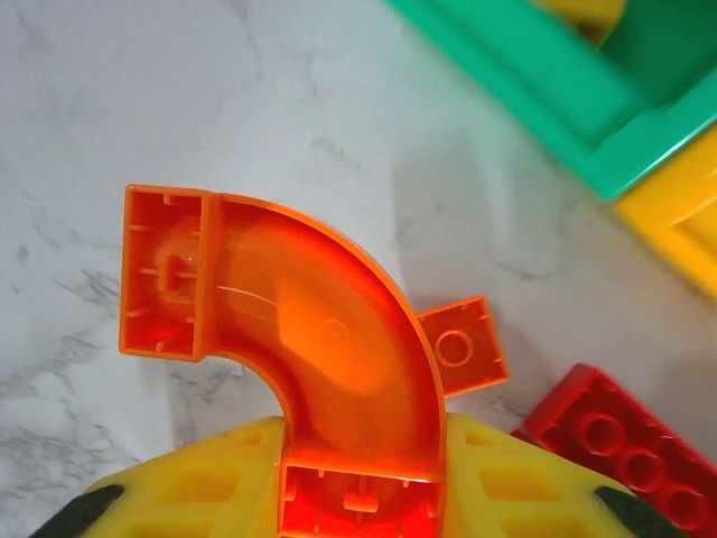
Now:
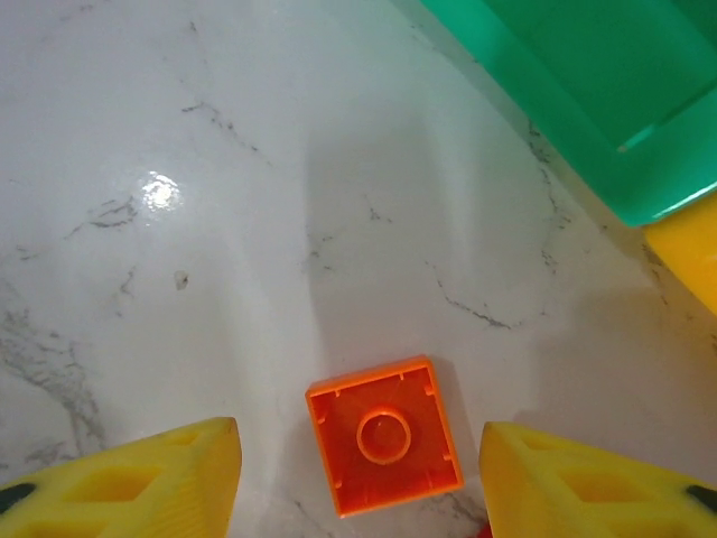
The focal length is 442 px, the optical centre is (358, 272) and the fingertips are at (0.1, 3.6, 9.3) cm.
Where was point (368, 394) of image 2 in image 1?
[441, 319]
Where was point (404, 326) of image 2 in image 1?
[464, 279]
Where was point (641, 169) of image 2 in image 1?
[607, 162]
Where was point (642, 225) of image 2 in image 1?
[614, 198]
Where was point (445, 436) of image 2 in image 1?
[494, 346]
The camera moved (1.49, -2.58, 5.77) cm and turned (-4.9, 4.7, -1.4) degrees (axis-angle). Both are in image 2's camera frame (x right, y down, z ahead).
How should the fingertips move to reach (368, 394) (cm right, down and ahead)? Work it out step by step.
Same point in image 1: (441, 319)
Lens distortion: small
Corrected for the turn = (441, 319) rotated by (4.9, -4.7, 1.4) degrees = (403, 282)
Shift in y = 282 - 394 = -112 px
Pixels from centre = 282 - 272 = 10 px
Depth = (focal length * move down - pixels from centre * move ahead) / shift = (442 * (-2.58) - 10 * 5.77) / (-112) = (-1140.36 - 57.7) / (-112) = -1198.06 / (-112) = 10.7 cm
Right of the camera = (x - centre x) * depth / focal length = (368 - 358) * 10.7 / 442 = 0.2 cm
Down from the camera = (y - centre y) * depth / focal length = (394 - 272) * 10.7 / 442 = 3.0 cm
Offset = (right, down, depth) - fingertips = (0.2, 3.0, 10.7) - (0.1, 3.6, 9.3) = (0.1, -0.6, 1.4) cm
Between the fingers? no
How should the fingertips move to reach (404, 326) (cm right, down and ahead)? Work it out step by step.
Same point in image 1: (464, 279)
Lens distortion: small
Corrected for the turn = (464, 279) rotated by (4.9, -4.7, 1.4) degrees = (427, 243)
Shift in y = 243 - 326 = -83 px
Pixels from centre = 243 - 272 = -29 px
Depth = (focal length * move down - pixels from centre * move ahead) / shift = (442 * (-2.58) - (-29) * 5.77) / (-83) = (-1140.36 - (-167.33)) / (-83) = -973.03 / (-83) = 11.7 cm
Right of the camera = (x - centre x) * depth / focal length = (404 - 358) * 11.7 / 442 = 1.2 cm
Down from the camera = (y - centre y) * depth / focal length = (326 - 272) * 11.7 / 442 = 1.4 cm
Offset = (right, down, depth) - fingertips = (1.2, 1.4, 11.7) - (0.1, 3.6, 9.3) = (1.1, -2.2, 2.4) cm
Between the fingers? no
